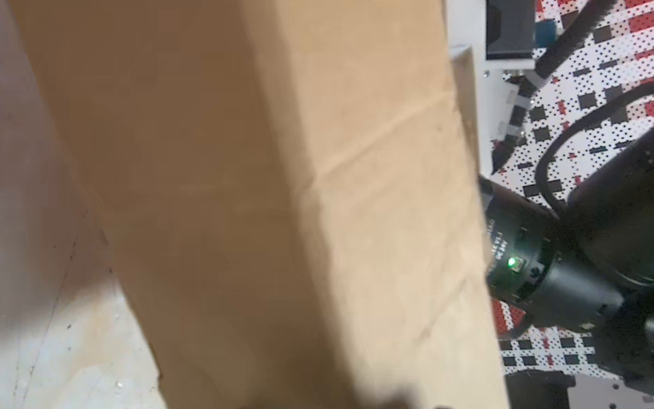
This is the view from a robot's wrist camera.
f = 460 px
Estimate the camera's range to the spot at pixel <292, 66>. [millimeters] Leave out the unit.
66
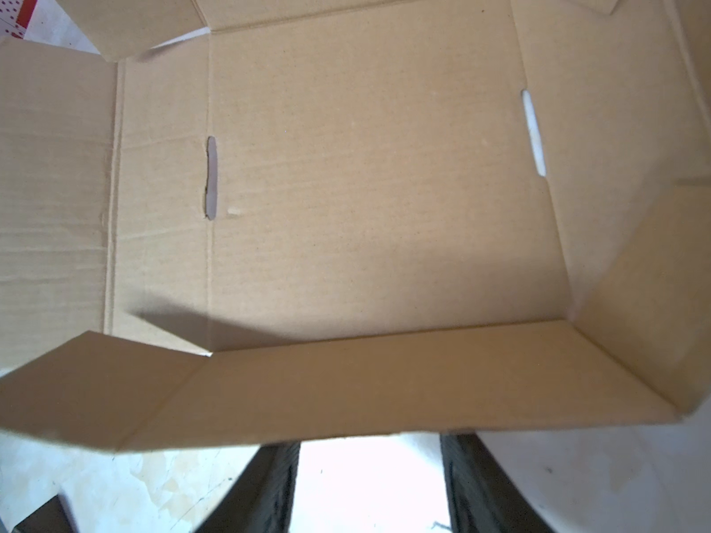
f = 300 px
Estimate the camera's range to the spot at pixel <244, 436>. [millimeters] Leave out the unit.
81
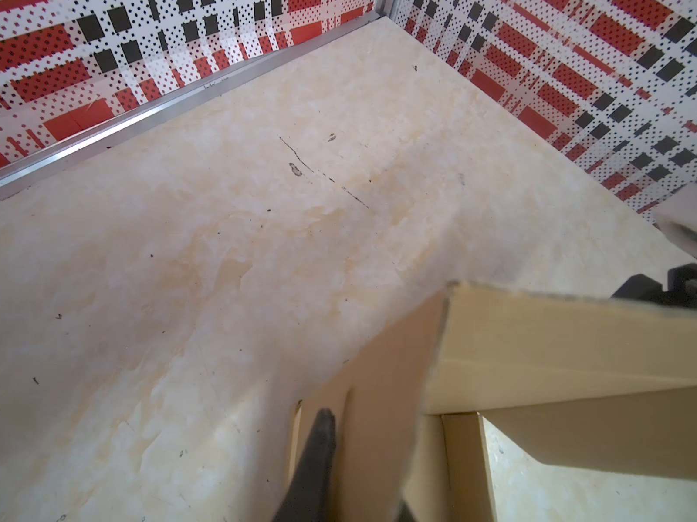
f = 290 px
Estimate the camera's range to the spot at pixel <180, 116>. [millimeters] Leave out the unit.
358
